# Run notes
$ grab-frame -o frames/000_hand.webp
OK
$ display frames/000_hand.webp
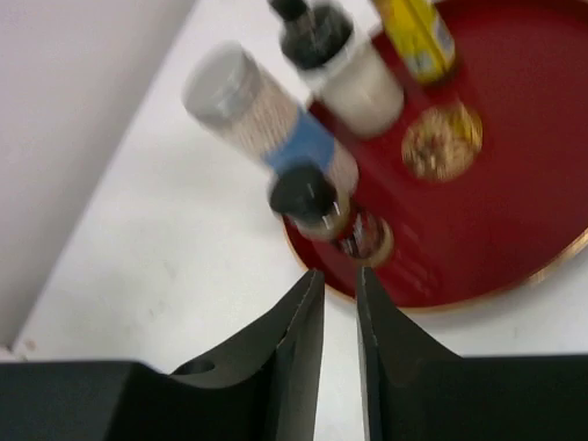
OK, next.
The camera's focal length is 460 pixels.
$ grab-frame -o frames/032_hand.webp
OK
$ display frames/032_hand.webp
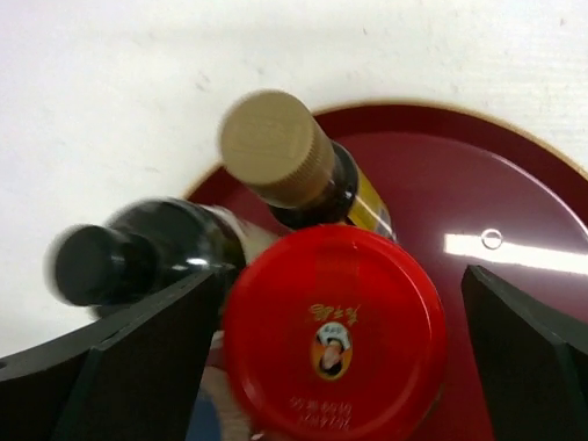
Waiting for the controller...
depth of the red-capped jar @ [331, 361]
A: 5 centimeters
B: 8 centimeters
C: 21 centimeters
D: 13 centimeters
D
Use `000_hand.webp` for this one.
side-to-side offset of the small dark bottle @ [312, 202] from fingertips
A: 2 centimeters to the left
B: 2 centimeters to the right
A
